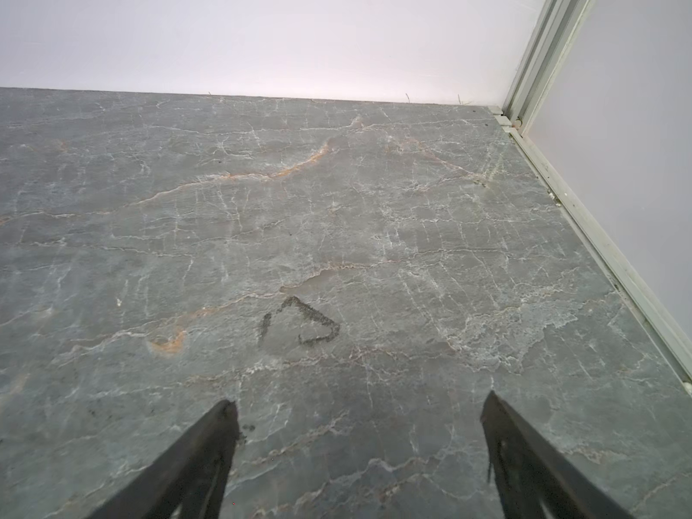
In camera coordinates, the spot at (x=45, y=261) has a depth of 209 millimeters.
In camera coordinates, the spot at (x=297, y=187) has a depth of 264 millimeters.
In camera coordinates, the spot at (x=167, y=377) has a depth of 166 millimeters.
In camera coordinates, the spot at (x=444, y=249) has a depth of 225 millimeters.
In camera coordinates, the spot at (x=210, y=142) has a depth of 301 millimeters.
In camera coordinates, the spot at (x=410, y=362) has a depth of 172 millimeters.
